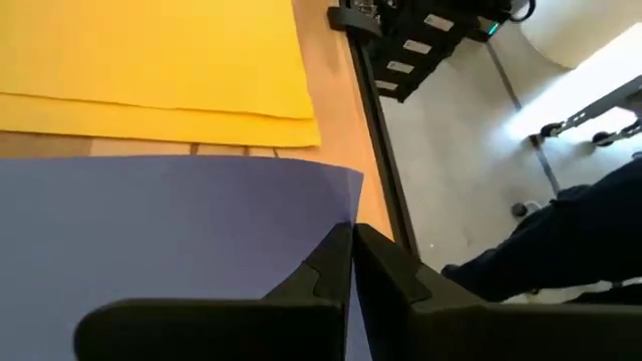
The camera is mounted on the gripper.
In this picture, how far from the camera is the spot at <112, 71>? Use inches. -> 8.4 in from the camera.
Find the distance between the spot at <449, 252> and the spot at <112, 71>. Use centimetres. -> My estimate is 124.4 cm.
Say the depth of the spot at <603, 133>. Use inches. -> Looks like 100.3 in.
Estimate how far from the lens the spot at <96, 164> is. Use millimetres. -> Looks like 180 mm.
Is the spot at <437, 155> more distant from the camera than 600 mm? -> Yes
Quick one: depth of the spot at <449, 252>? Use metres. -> Roughly 1.238 m.
